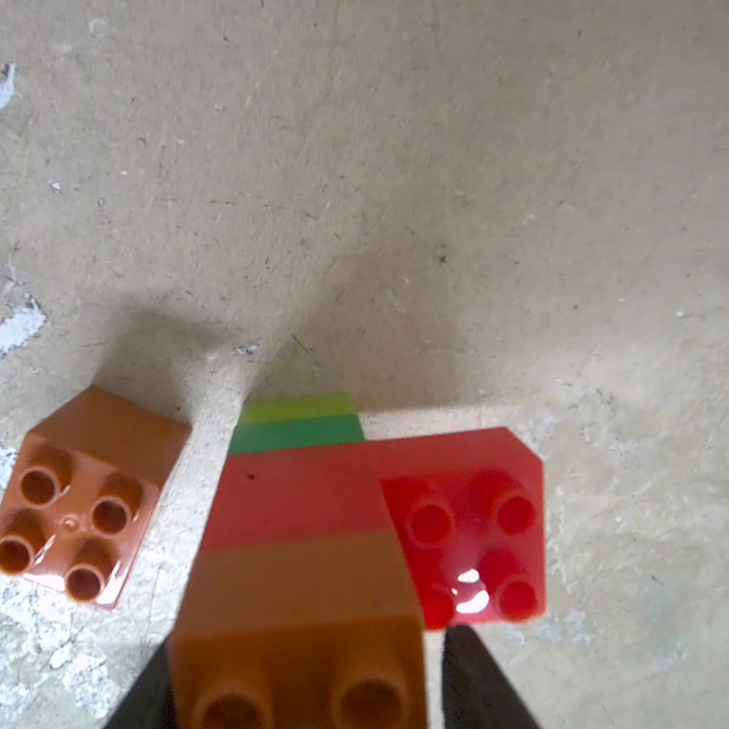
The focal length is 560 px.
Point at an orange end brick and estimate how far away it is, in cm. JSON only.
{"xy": [96, 459], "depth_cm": 12.4}
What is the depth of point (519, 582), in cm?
11.7
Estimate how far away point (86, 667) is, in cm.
17.4
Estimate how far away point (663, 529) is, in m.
0.175
